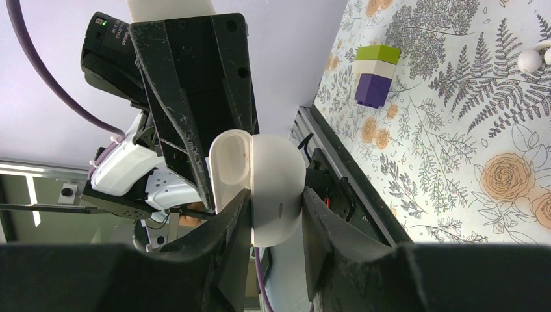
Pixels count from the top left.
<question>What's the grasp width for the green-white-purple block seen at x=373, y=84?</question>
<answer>That'd be about 4.1 centimeters.</answer>
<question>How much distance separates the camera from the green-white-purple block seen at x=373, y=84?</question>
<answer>Roughly 38.6 centimeters from the viewpoint.</answer>
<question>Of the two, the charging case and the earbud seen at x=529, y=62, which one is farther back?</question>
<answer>Probably the earbud.</answer>
